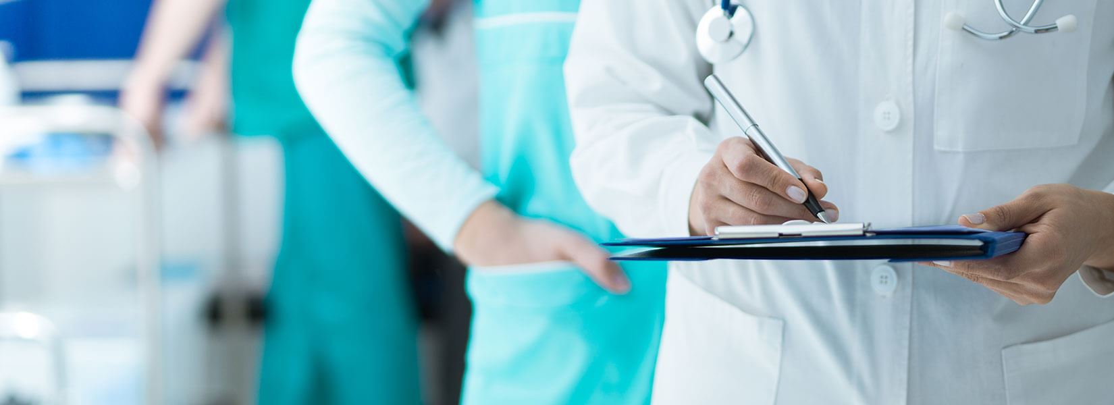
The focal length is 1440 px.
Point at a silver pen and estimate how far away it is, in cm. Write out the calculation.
Pixel: (760, 139)
Edge pixels: (707, 77), (830, 223)
Size in pixels = √((830 − 707)² + (223 − 77)²) = 191 px
Actual size ≈ 13.8 cm
Depth = focal length × actual size ÷ size in pixels = 1440 × 13.8 ÷ 191 = 104.0 cm
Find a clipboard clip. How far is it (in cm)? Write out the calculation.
Pixel: (790, 231)
Edge pixels: (715, 233), (869, 228)
Size in pixels = √((869 − 715)² + (233 − 228)²) = 154 px
Actual size ≈ 9.9 cm
Depth = focal length × actual size ÷ size in pixels = 1440 × 9.9 ÷ 154 = 92.6 cm
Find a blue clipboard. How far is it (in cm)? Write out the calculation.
Pixel: (834, 245)
Edge pixels: (606, 245), (1024, 238)
Size in pixels = √((1024 − 606)² + (245 − 238)²) = 418 px
Actual size ≈ 27.4 cm
Depth = focal length × actual size ÷ size in pixels = 1440 × 27.4 ÷ 418 = 94.4 cm
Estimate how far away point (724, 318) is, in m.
1.167
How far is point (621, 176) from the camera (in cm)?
118.6
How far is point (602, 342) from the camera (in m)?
1.430
